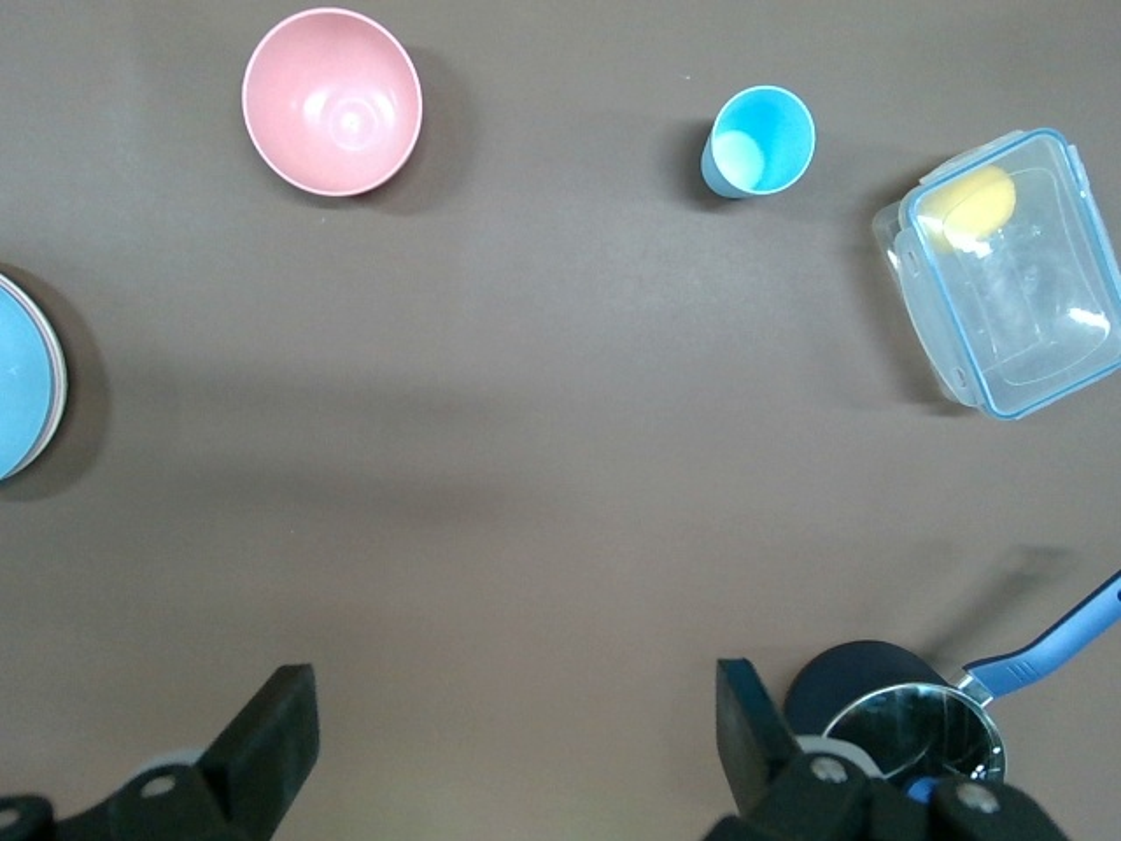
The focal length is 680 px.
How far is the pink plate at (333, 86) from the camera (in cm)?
53.0
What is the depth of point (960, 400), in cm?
56.5
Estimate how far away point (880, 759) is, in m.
0.605
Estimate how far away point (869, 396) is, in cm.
60.9
